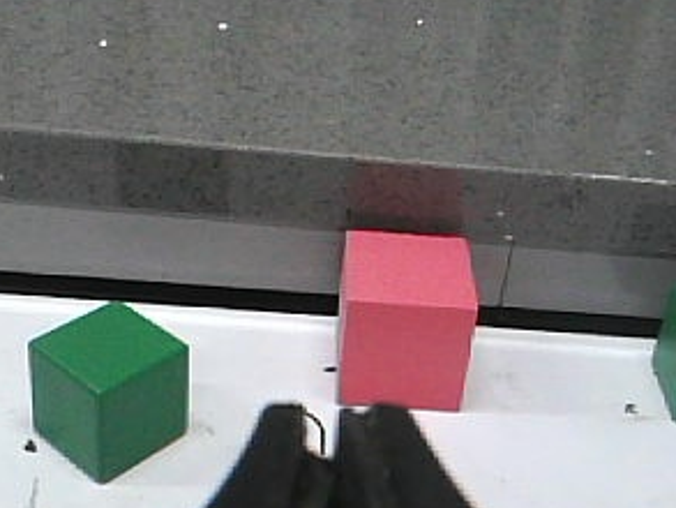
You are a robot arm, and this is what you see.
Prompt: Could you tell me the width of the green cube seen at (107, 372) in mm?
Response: about 74 millimeters

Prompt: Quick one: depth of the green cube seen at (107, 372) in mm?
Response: about 456 millimeters

